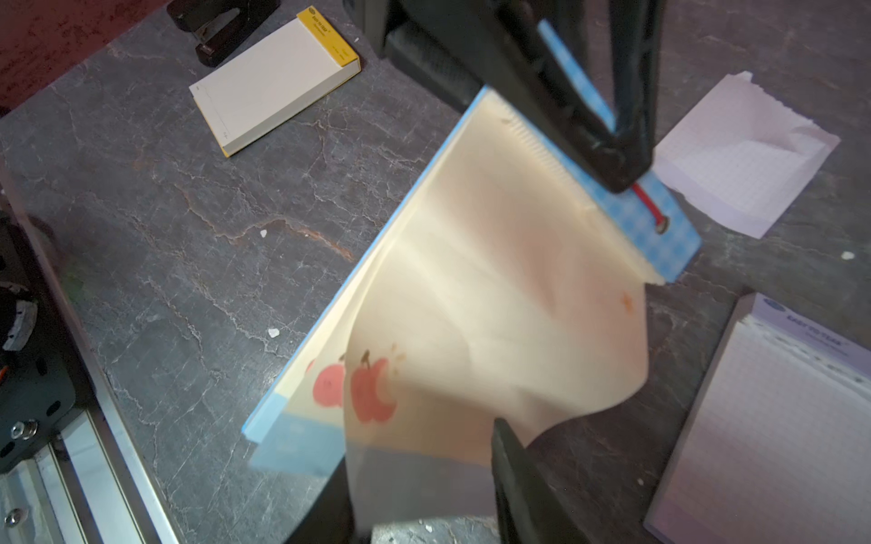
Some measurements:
If a printer prints this photo starting from its bottom edge, which of the lilac grid page @ (772, 469) or the black stapler @ (222, 21) gets printed first?
A) the black stapler B) the lilac grid page
B)
Would 'it's to the right of the black stapler @ (222, 21)' be a correct hint for locating the lilac grid page @ (772, 469) in this photo?
A) no B) yes
B)
Rotate the picture so its left edge becomes the top. Is the black stapler @ (222, 21) now below or above the lilac grid page @ (772, 469)?
A) above B) below
A)
Assuming they are the same real size, which would fill less of this camera's frame, the lilac grid page @ (772, 469) or the black stapler @ (222, 21)?
A) the lilac grid page B) the black stapler
B)
